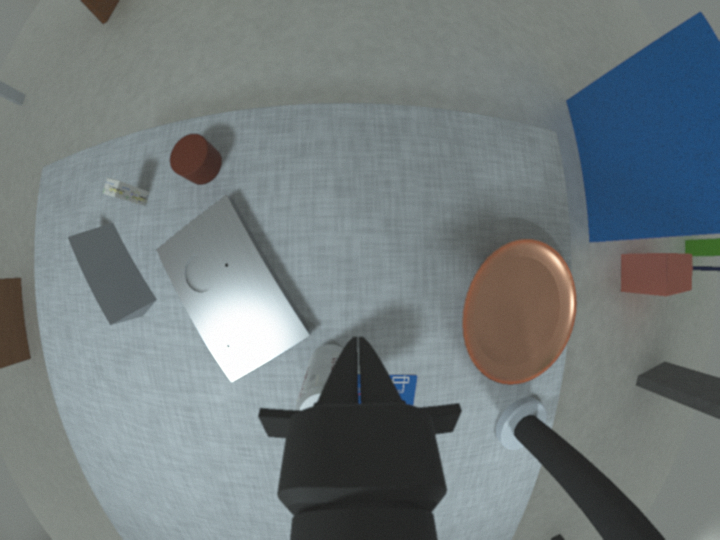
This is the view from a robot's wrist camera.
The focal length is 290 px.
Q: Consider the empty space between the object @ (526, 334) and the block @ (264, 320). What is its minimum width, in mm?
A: 183 millimeters
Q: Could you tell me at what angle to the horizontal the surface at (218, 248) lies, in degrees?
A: 0°
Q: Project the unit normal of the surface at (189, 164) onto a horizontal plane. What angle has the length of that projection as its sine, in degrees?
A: 0°
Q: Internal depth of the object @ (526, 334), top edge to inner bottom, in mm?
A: 16 millimeters
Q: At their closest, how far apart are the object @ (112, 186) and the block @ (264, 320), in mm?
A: 76 millimeters
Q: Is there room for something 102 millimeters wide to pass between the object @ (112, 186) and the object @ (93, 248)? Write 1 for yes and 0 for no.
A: 0
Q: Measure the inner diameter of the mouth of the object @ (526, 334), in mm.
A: 201 millimeters
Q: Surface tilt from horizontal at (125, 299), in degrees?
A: 61°
